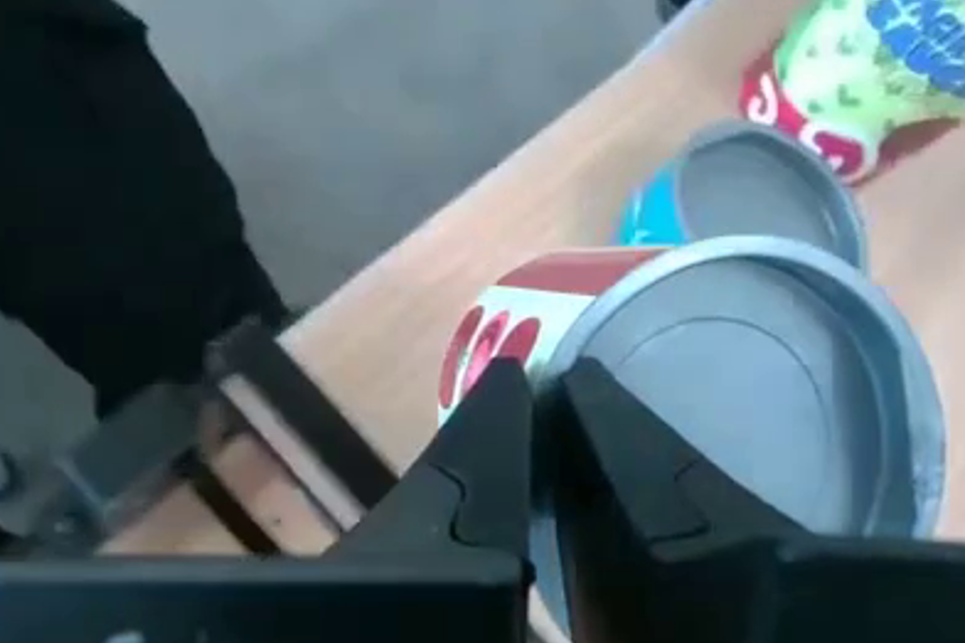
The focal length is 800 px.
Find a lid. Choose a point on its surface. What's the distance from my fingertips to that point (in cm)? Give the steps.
Where the fingertips would meet: at (517, 401), depth ≈ 10.9 cm
Lid: at (759, 186), depth ≈ 24.2 cm
Forward = object depth - fingertip depth = 24.2 - 10.9 = 13.3 cm
Right of the fingertips ≈ 8.7 cm
Down from the fingertips ≈ -4.3 cm
Distance = sqrt(forward^2 + right^2 + down^2) = sqrt(13.3^2 + 8.7^2 + (-4.3)^2) = 16.5 cm
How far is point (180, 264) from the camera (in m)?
0.53
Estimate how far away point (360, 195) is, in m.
1.23
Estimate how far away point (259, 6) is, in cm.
133.0
